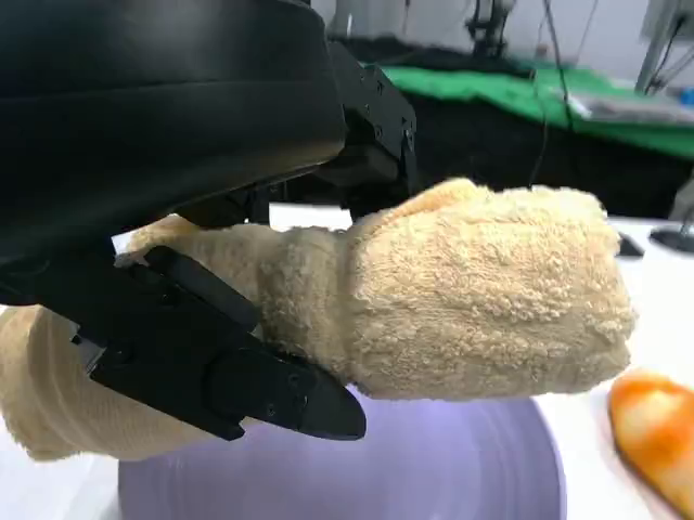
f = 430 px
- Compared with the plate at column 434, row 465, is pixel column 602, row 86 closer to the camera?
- no
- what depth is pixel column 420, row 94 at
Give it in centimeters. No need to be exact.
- 70 cm
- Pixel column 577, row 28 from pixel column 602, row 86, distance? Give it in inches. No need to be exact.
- 30 in
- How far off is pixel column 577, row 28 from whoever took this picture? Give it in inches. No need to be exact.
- 61 in
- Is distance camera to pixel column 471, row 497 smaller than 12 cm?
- no
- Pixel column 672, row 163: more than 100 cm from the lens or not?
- no
